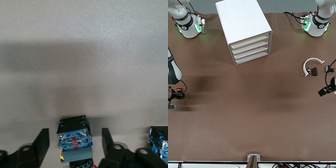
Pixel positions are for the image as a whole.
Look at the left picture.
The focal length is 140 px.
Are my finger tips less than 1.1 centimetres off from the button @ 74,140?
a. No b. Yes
a
